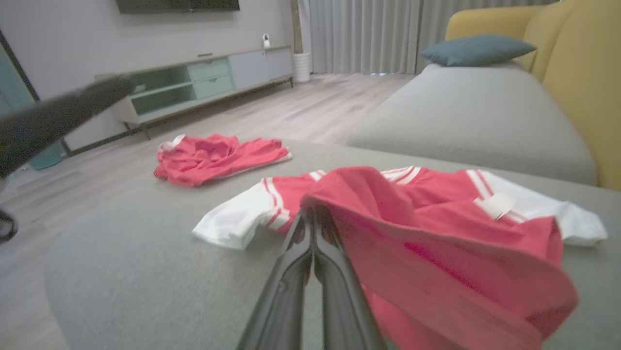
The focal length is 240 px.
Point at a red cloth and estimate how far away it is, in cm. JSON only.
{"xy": [204, 159], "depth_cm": 45.2}
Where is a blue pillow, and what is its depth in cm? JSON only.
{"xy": [482, 50], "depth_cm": 128.4}
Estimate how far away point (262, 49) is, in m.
2.567
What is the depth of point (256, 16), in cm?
280.9
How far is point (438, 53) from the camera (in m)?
1.436
